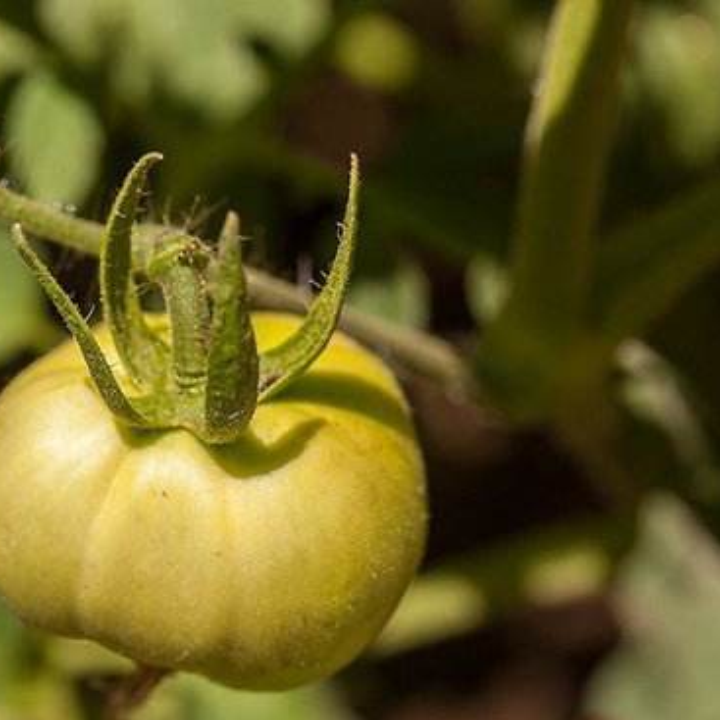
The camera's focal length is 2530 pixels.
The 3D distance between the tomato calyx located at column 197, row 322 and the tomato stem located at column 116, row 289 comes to 1.1 cm.
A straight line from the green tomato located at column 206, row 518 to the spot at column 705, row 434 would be 20.1 cm long.
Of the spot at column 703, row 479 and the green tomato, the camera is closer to the green tomato.
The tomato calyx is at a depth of 31.4 cm.
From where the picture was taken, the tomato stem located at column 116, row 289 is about 31.7 cm away.
